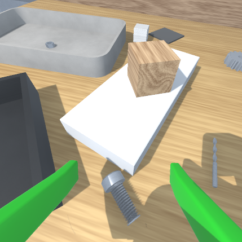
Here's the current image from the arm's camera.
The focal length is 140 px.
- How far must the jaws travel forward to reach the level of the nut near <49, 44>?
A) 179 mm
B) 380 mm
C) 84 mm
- A
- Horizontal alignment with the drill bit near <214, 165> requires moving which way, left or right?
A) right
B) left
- A
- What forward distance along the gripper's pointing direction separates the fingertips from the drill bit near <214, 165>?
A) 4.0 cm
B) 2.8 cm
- A
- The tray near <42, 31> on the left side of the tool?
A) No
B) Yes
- B
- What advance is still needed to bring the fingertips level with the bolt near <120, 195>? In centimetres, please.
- 0.7 cm
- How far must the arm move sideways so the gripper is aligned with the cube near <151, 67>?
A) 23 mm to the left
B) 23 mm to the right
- B
